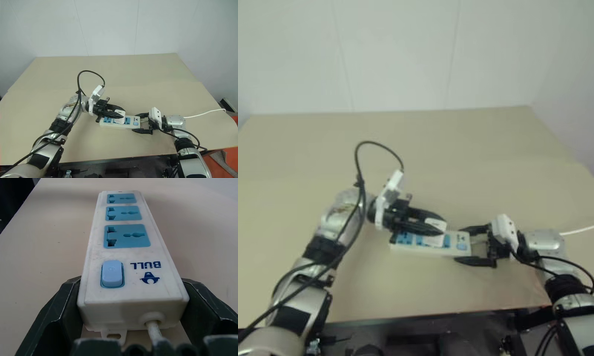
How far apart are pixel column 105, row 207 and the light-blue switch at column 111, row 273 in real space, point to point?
roughly 0.097m

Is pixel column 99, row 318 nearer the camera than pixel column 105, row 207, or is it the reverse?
pixel column 99, row 318

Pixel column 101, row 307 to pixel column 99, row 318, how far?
roughly 0.009m

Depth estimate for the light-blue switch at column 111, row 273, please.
roughly 0.075m

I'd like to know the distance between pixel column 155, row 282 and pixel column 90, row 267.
roughly 0.036m

